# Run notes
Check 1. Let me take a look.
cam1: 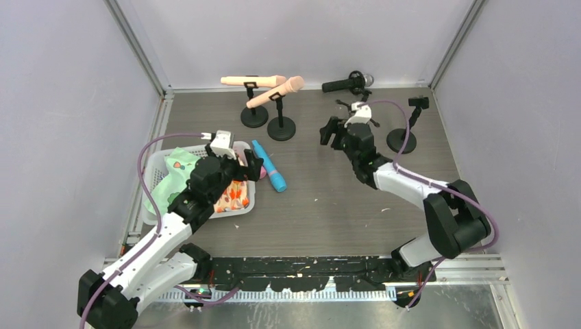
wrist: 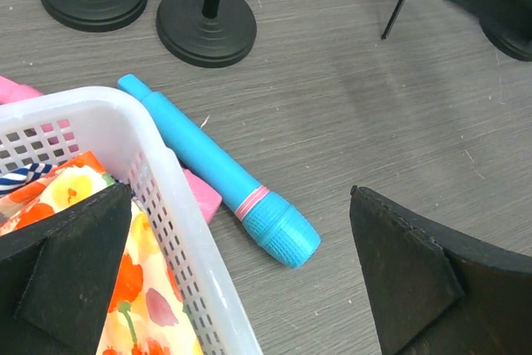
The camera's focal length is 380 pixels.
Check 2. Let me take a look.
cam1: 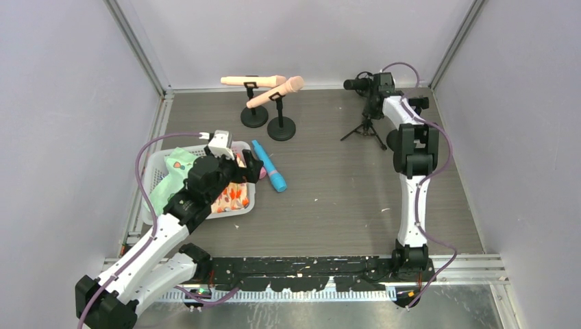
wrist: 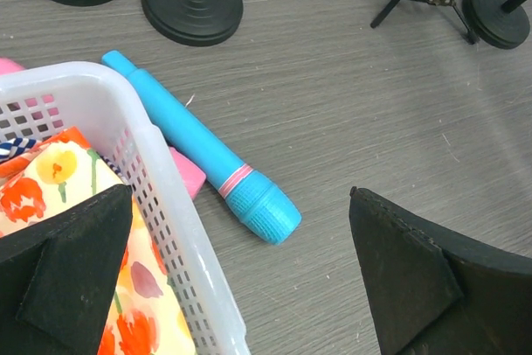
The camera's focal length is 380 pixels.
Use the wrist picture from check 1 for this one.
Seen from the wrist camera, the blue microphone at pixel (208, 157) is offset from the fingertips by 3.0 centimeters left.
